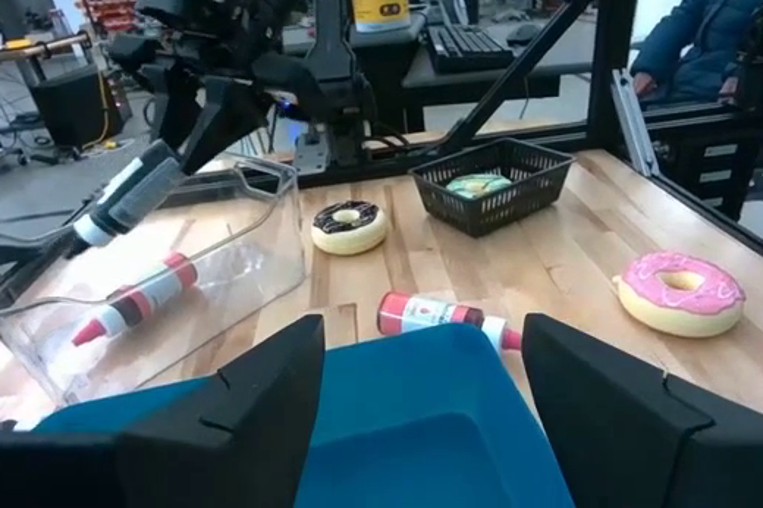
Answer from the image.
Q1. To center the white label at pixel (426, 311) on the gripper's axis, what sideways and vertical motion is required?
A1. 21 millimetres to the right and 110 millimetres down.

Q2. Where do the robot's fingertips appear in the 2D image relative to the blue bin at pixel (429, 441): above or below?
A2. Above.

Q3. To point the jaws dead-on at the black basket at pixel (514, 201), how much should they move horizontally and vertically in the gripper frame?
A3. 128 millimetres to the right and 71 millimetres down.

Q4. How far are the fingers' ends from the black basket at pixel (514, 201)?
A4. 421 millimetres.

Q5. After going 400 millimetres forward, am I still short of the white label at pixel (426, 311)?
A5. Nope.

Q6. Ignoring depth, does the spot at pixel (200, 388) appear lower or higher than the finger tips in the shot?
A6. Lower.

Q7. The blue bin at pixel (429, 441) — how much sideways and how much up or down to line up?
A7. 18 millimetres to the right and 158 millimetres down.

